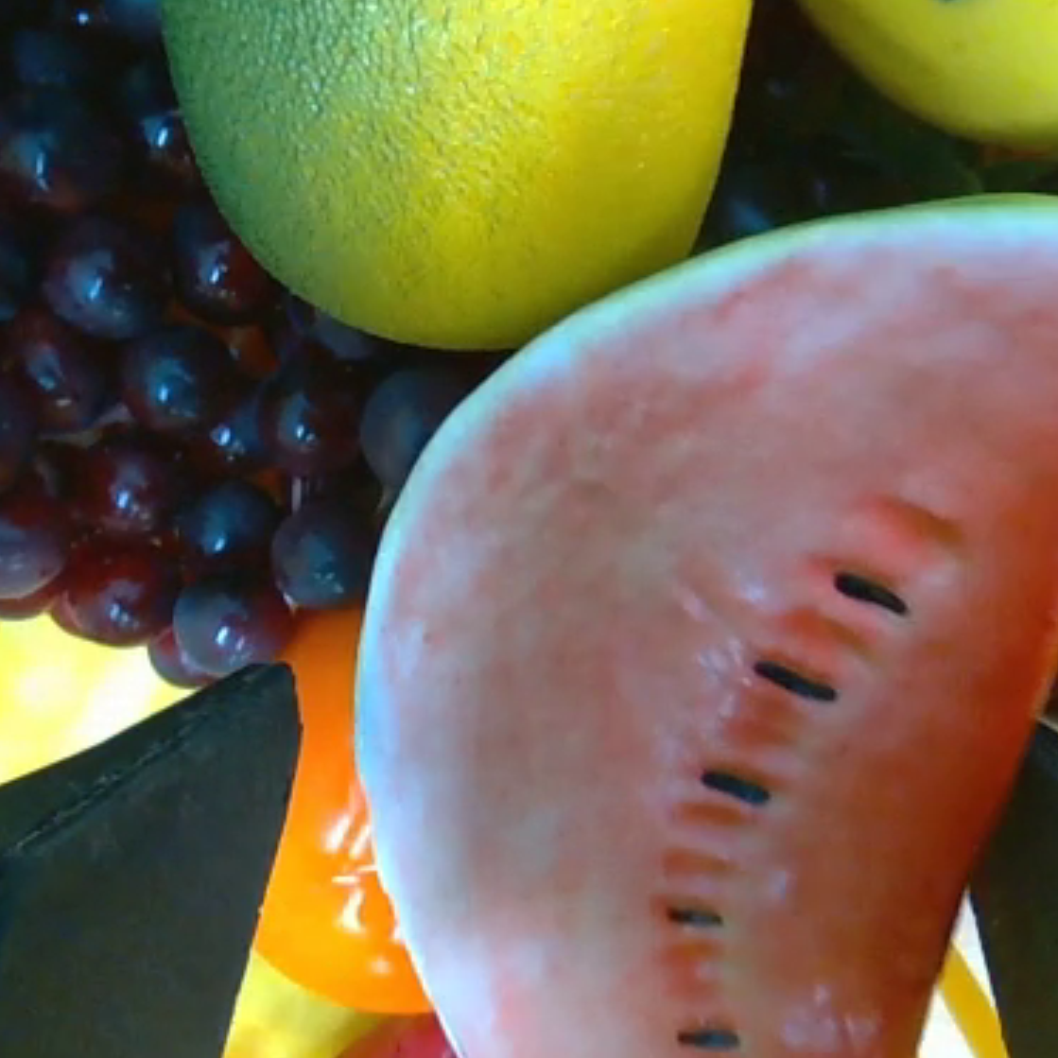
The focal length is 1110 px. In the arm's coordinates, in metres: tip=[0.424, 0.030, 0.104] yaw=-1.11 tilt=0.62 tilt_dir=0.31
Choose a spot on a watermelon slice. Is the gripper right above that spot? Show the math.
Watermelon slice: at (727, 582)
Where the gripper would land: (615, 700)
Error right in the picture ~ 0.007 m
Error up in the picture ~ 0.027 m
Picture right, in the arm's axes = (cos(yaw), sin(yaw)) = (cos(-1.11), sin(-1.11)) = (0.445, -0.896)
Picture up, in the arm's axes = (-sin(yaw), cos(yaw)) = (0.896, 0.445)
Move = error right * picture right + error up * picture up = 0.007 * (0.445, -0.896) + 0.027 * (0.896, 0.445) = (0.027, 0.006) m
Target = tip + move = (0.424, 0.030) + (0.027, 0.006) = (0.451, 0.036) m
Distance to move = sqrt(0.027**2 + 0.006**2) = 0.028 m
Lined up (within 0.02 m)? 0.028 >= 0.02, so no
